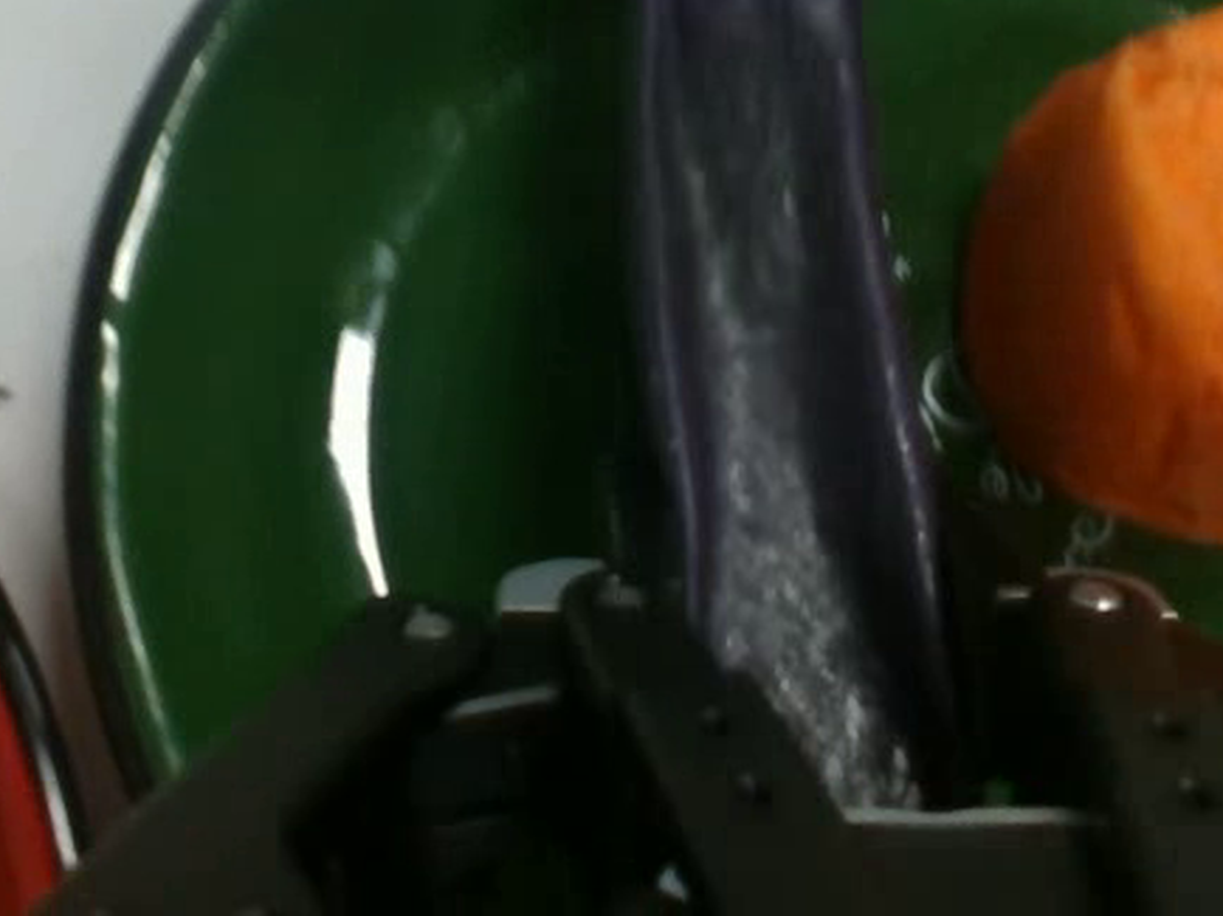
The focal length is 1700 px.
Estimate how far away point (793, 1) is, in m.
0.18
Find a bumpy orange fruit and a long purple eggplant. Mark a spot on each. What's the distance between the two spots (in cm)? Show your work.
Bumpy orange fruit: at (1193, 297), depth ≈ 18.7 cm
Long purple eggplant: at (770, 212), depth ≈ 17.5 cm
Difference across the image ≈ 4.9 cm
Depth difference = 18.7 - 17.5 = 1.2 cm
Total distance = √(difference across the image² + depth difference²) = √(4.9² + 1.2²) = 5.0 cm
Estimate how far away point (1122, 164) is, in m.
0.19
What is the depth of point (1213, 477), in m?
0.20
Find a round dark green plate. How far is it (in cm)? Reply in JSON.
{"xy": [308, 412], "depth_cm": 23.3}
